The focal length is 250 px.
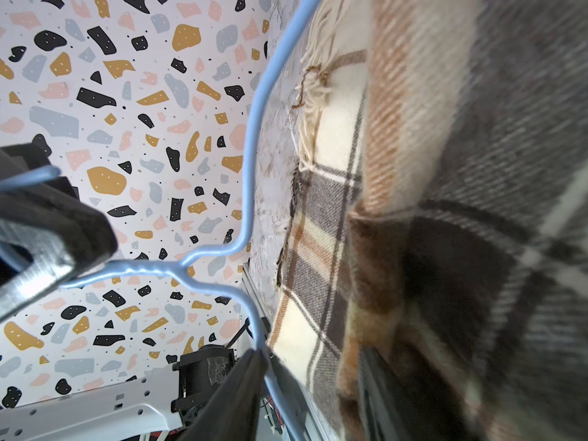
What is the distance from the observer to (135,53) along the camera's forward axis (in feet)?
1.659

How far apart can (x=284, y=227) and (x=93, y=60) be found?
466 millimetres

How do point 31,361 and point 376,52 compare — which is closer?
point 376,52

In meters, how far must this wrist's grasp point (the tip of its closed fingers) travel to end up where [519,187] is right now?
0.084

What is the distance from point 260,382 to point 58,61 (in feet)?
2.122

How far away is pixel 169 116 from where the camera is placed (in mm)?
552

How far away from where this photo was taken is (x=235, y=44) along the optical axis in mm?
557

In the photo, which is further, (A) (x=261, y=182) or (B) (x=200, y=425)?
(A) (x=261, y=182)

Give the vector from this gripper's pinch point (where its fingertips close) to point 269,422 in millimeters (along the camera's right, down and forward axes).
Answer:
(-49, 285, 352)

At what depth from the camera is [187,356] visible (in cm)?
36.9

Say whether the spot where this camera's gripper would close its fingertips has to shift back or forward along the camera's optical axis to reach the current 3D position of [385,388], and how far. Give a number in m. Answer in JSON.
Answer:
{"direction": "back", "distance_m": 0.026}

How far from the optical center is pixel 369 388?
77 mm

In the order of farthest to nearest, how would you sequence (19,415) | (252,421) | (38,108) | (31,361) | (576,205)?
1. (31,361)
2. (38,108)
3. (19,415)
4. (252,421)
5. (576,205)

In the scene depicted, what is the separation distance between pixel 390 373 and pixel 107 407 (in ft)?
1.288

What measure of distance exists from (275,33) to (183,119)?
0.258 metres

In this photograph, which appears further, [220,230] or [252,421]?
[220,230]

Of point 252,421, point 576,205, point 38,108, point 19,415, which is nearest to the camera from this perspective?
point 576,205

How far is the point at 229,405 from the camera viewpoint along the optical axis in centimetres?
6.7

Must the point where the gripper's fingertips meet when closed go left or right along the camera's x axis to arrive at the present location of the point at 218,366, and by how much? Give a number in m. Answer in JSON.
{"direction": "left", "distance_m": 0.114}

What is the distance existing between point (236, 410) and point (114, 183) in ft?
2.017

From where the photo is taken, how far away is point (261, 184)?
0.554m

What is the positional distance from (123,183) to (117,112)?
0.133 meters

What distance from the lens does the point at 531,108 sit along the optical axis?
51 millimetres

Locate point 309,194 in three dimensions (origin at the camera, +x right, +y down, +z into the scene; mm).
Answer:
(15, -23, 228)

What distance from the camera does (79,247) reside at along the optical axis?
0.087 m

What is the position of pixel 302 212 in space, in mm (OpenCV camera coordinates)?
(9, -8, 242)

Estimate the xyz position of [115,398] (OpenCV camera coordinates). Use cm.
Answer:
(-22.2, 20.8, 32.8)
